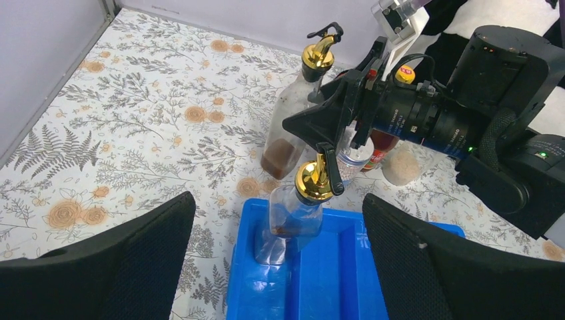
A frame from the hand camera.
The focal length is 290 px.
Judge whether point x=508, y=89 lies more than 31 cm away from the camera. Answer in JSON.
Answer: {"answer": false}
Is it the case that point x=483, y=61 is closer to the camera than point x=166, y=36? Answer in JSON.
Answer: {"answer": true}
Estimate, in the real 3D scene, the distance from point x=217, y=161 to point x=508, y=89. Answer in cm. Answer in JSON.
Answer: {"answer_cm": 42.0}
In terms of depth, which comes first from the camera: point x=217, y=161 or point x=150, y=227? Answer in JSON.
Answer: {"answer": "point x=150, y=227"}
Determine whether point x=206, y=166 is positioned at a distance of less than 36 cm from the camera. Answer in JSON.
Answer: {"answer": false}
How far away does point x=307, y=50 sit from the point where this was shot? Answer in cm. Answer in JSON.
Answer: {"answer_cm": 31.2}
